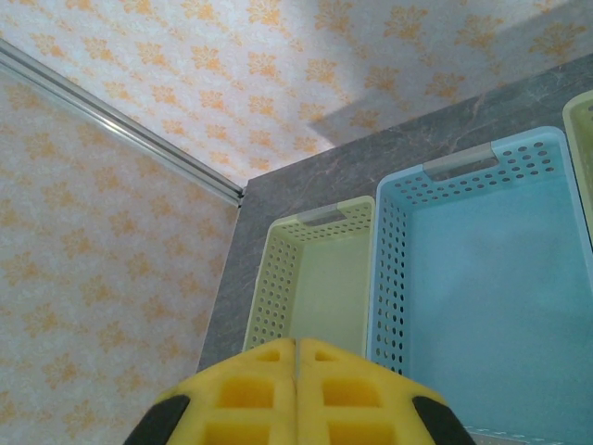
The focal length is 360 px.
The depth of pixel (29,174) is 63.5 cm.
Looking at pixel (512,319) and pixel (193,311), the camera sits closer to pixel (512,319).
Between pixel (434,127) and pixel (299,179), the one that comes first in depth is pixel (434,127).
Looking at pixel (555,338) and pixel (100,171), the camera sits closer to pixel (555,338).
The Euclidean distance from pixel (100,171) to pixel (29,174) measures 12.0 cm.
